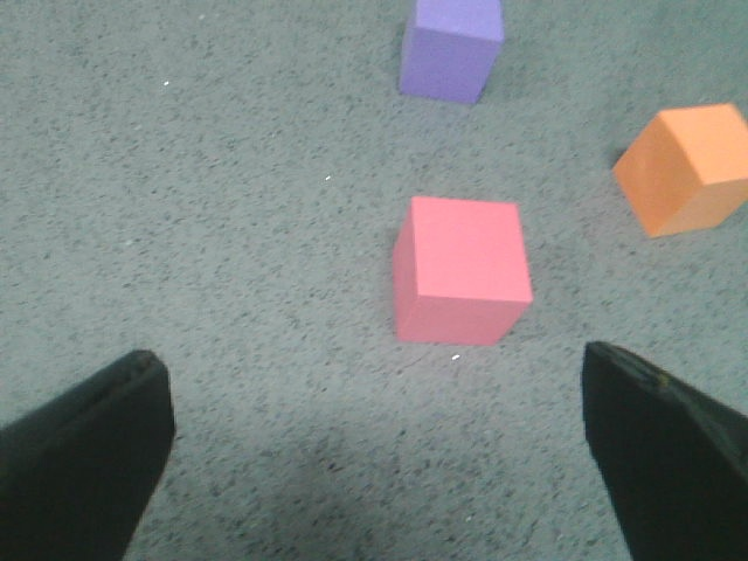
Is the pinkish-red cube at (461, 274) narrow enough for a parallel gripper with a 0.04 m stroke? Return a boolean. false
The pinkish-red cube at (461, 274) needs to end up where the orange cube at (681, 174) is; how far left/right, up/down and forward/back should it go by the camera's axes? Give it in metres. right: 0.150 m / up: 0.060 m / forward: 0.075 m
